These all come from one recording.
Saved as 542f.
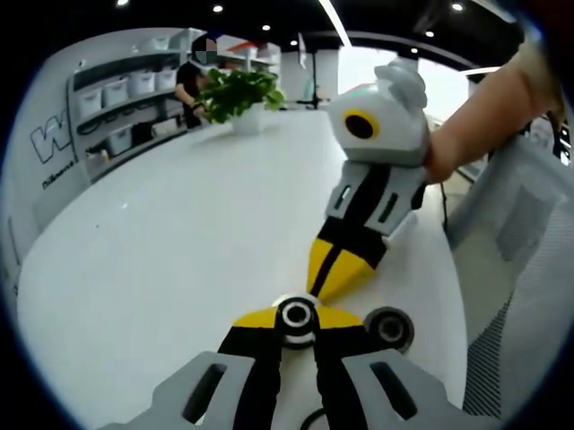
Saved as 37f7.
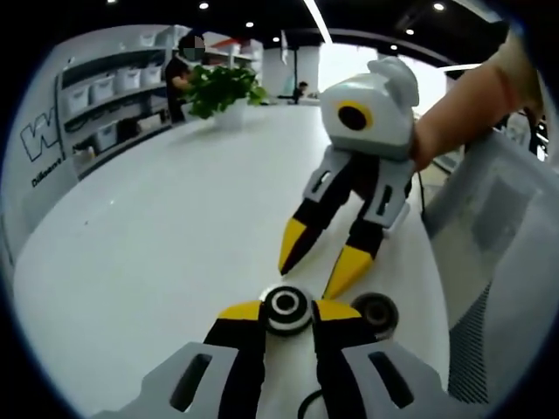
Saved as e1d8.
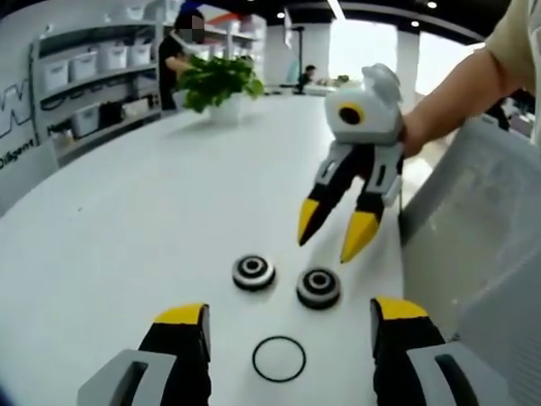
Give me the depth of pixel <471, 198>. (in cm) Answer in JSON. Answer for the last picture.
{"estimate_cm": 19.2}
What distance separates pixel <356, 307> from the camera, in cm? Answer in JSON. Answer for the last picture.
{"estimate_cm": 18.4}
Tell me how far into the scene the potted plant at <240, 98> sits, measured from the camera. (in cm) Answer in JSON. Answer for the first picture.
{"estimate_cm": 57.6}
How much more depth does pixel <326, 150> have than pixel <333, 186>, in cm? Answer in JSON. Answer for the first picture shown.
{"estimate_cm": 16.9}
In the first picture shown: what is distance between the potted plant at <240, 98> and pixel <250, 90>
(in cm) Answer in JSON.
{"estimate_cm": 4.9}
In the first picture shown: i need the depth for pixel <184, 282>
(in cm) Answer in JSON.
{"estimate_cm": 15.9}
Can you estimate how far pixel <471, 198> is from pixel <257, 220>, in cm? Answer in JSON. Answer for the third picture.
{"estimate_cm": 29.7}
